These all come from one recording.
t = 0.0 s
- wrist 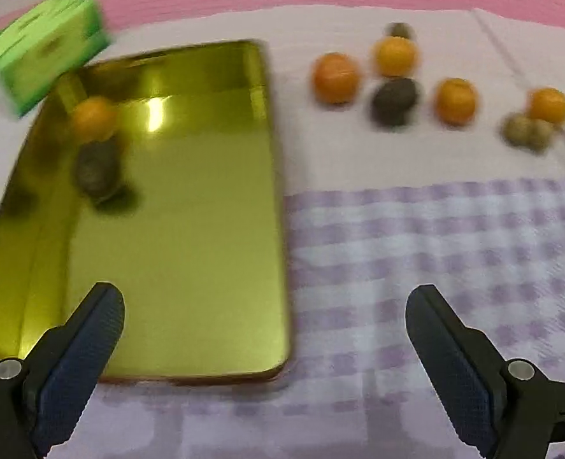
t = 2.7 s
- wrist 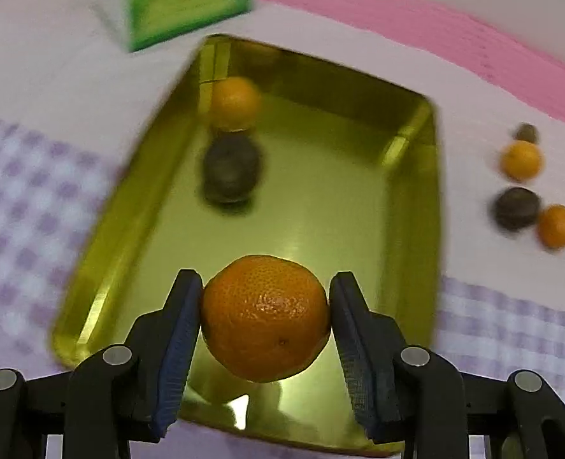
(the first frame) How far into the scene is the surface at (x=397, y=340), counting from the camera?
20.3 cm.

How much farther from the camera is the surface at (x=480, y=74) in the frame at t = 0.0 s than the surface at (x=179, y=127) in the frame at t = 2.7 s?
5.9 cm.

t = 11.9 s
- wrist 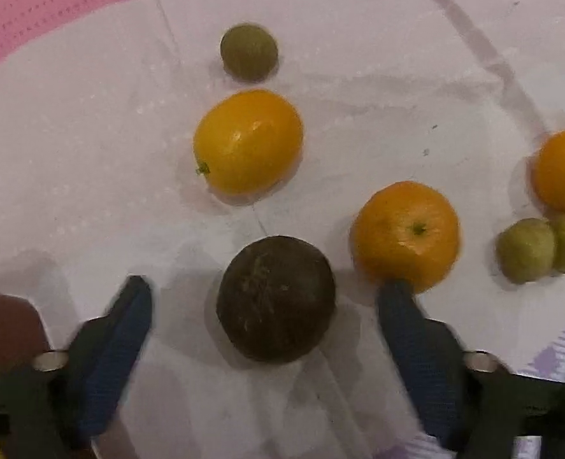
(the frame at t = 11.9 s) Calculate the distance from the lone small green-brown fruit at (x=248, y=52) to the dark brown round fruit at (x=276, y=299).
9.8 cm.

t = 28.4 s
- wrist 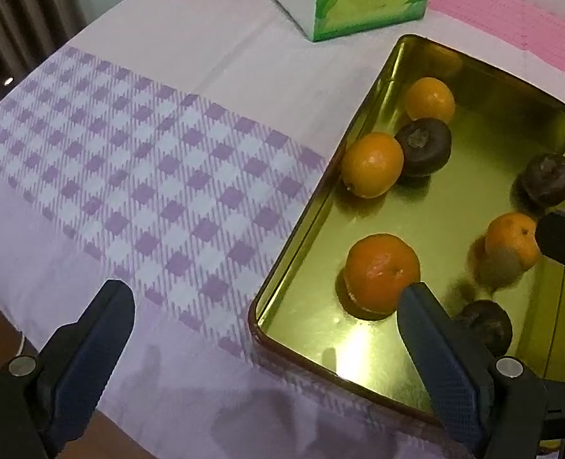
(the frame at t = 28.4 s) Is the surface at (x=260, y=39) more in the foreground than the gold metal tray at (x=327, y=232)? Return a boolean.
False

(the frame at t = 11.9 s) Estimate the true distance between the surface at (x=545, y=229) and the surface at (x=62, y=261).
19.2 cm.

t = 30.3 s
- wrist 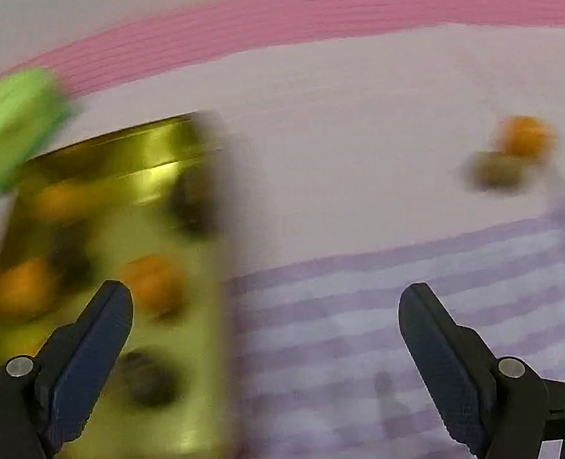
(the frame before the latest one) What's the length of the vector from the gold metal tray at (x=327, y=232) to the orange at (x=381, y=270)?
5.3 cm.

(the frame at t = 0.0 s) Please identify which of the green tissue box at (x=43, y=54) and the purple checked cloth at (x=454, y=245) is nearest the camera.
The purple checked cloth.

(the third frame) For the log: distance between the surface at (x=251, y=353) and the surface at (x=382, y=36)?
15.2 cm.

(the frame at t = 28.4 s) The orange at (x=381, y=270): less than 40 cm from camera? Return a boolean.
True

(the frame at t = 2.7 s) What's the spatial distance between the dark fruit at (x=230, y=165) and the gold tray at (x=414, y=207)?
12.9 cm.

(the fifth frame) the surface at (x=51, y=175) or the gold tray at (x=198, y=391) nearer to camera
The gold tray at (x=198, y=391).

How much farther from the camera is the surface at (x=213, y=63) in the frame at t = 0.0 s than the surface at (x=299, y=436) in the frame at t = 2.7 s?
8.8 cm.

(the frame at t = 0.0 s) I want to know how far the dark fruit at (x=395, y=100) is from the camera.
26.2 cm.

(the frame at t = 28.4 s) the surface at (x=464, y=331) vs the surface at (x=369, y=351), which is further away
The surface at (x=369, y=351).

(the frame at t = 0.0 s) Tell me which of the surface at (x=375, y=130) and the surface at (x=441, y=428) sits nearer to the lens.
The surface at (x=441, y=428).

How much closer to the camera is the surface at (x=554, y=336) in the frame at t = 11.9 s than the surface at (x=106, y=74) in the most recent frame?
26.5 cm.

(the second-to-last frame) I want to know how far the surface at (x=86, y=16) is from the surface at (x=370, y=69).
101.7 cm.

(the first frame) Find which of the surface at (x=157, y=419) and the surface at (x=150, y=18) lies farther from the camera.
The surface at (x=150, y=18).

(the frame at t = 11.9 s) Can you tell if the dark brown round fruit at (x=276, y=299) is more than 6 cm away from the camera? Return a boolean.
True

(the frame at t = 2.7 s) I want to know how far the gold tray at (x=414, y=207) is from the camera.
26.2 cm.

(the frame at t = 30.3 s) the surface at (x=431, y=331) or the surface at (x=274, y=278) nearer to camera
The surface at (x=431, y=331).

